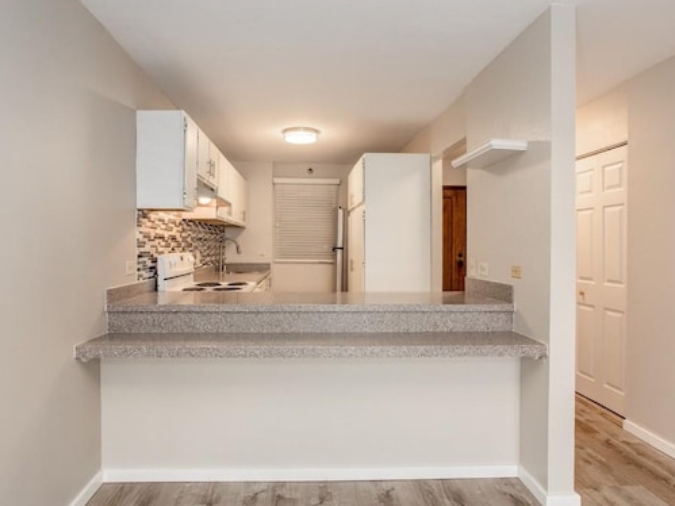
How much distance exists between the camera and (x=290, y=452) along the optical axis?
8.22 ft

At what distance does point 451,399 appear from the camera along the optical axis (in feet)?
8.42

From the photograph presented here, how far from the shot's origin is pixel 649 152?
10.1 feet

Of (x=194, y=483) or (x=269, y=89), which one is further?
(x=269, y=89)

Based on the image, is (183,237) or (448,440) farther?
(183,237)

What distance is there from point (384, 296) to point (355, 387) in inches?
24.5

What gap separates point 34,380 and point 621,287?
12.3 ft

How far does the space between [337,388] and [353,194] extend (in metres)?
2.66

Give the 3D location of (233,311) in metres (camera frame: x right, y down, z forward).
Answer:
(-0.55, 0.31, 2.40)

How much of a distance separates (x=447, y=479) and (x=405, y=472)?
231 mm

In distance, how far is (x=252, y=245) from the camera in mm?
5967

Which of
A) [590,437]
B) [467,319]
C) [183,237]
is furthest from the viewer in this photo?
[183,237]

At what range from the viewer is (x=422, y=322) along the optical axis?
2473 mm

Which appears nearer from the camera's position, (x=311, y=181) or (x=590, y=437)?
(x=590, y=437)

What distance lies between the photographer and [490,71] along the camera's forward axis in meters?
2.89

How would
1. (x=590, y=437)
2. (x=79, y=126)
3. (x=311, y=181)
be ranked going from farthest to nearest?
1. (x=311, y=181)
2. (x=590, y=437)
3. (x=79, y=126)

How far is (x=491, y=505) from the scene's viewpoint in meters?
2.29

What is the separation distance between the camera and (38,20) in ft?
5.78

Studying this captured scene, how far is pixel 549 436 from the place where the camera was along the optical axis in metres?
2.26

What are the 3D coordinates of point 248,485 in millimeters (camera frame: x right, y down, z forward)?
(-482, 1245, 2442)

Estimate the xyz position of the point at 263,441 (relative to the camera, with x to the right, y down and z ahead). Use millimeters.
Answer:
(-410, 1033, 2494)

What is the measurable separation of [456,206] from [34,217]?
4952 mm

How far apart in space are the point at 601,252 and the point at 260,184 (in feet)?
12.9
